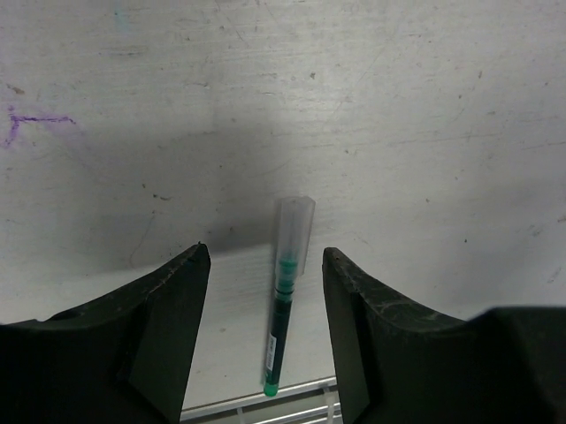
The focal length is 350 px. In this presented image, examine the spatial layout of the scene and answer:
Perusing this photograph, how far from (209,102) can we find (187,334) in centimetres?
8.2

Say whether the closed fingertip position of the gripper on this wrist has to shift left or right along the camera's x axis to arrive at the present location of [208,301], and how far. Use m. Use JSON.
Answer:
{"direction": "left", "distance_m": 0.029}

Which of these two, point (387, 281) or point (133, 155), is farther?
point (387, 281)

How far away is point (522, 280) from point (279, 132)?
0.643 ft

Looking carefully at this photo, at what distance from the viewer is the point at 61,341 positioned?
0.167 feet

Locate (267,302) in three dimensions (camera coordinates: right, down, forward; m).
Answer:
(-0.005, 0.046, 0.184)

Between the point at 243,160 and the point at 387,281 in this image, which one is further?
the point at 387,281

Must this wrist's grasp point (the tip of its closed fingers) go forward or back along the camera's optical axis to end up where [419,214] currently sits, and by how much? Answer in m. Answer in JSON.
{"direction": "forward", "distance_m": 0.023}

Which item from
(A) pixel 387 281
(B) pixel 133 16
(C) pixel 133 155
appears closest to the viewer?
(B) pixel 133 16

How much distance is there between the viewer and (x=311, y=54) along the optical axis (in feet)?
0.399

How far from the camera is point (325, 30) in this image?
11.8cm

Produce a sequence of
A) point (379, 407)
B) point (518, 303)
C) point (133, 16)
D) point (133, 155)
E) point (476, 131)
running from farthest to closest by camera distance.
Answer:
point (518, 303) > point (476, 131) > point (133, 155) > point (133, 16) > point (379, 407)

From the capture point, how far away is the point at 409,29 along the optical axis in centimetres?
12.4

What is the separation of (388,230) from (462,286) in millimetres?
79

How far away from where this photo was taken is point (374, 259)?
18.4 centimetres

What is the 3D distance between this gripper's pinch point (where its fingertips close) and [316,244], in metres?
0.032

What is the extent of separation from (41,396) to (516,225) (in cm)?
22.3

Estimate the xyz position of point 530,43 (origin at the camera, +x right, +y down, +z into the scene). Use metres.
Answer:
(0.100, -0.068, 0.136)

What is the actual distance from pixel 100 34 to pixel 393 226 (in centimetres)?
14.5

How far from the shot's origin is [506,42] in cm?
13.4

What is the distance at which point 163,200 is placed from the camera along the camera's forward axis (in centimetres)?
14.0

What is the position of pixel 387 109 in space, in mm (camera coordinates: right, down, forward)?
(45, -43, 139)

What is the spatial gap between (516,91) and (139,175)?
0.524 ft

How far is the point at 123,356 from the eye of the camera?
0.232ft

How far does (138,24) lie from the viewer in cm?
10.6

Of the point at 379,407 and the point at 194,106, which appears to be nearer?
the point at 379,407

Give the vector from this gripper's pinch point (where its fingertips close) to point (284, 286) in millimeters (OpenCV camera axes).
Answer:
(9, 19, 25)
